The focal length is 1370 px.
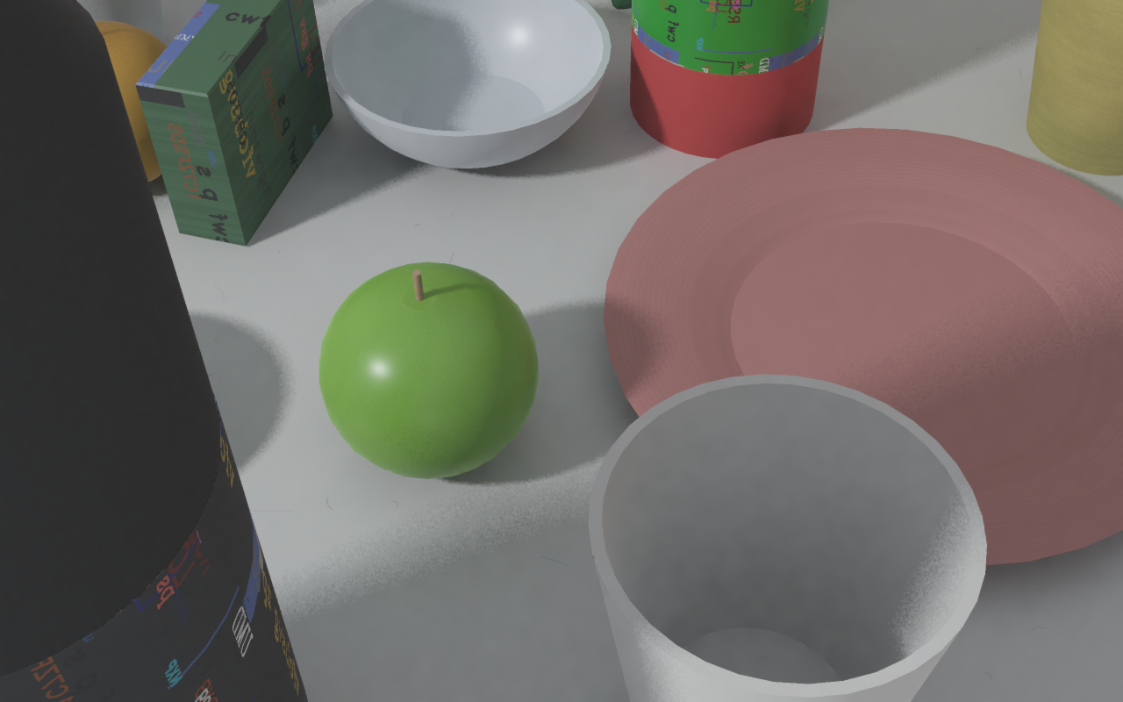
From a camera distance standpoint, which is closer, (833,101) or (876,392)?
(876,392)

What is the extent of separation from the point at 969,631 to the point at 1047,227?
172 millimetres

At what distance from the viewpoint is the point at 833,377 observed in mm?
457

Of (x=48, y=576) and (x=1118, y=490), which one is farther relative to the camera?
(x=1118, y=490)

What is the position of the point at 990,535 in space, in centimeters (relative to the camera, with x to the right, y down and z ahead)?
(12.6, 5.4, 40.1)

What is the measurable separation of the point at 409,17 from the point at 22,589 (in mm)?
406

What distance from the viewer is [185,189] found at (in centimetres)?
49.9

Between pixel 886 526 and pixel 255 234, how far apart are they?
0.277m

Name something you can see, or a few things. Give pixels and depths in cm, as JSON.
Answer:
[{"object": "bowl", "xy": [468, 75], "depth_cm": 57.8}, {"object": "plate", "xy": [901, 308], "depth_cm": 47.8}]

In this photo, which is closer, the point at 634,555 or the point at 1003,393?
the point at 634,555

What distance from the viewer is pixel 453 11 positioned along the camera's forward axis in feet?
1.889

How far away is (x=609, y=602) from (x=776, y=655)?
102mm

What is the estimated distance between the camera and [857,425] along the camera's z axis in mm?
335

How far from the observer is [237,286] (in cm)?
49.8

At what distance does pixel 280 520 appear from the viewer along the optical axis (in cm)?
42.6

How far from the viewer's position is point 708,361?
1.500 ft

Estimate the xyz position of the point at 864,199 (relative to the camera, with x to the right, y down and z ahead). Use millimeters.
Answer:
(113, -57, 513)

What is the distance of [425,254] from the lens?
0.508 m
